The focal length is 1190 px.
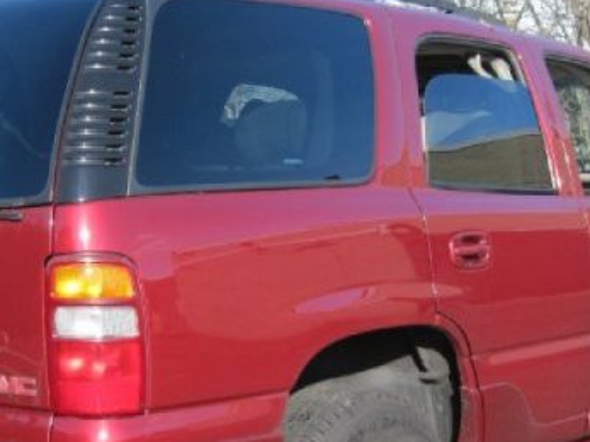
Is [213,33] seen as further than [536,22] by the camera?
No

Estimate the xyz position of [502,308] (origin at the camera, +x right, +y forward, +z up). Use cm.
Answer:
(69, 400, -29)

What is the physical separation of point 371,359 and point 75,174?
1.27 m

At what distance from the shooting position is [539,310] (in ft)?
13.7

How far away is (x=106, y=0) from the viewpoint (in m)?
3.21

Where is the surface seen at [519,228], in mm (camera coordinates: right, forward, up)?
(766, 4139, -27)

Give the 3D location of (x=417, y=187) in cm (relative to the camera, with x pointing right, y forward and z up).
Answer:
(38, 380, 10)

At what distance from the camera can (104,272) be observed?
2.87 meters

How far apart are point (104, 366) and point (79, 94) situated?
27.5 inches

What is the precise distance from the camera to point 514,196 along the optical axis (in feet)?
13.9

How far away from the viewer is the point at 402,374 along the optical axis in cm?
379

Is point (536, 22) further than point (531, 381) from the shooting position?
Yes

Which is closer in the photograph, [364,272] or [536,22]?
[364,272]

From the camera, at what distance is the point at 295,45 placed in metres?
3.69

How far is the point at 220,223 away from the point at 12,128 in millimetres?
595

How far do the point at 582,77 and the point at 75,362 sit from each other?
9.73ft

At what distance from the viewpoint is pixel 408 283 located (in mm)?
3605

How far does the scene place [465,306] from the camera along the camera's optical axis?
382 cm

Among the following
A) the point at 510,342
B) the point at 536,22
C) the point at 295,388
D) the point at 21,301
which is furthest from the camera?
the point at 536,22

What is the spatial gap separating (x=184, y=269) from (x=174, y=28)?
720 mm

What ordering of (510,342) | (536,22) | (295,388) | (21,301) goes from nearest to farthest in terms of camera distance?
1. (21,301)
2. (295,388)
3. (510,342)
4. (536,22)

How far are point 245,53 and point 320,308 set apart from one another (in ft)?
2.59

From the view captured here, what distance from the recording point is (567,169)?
15.0 feet
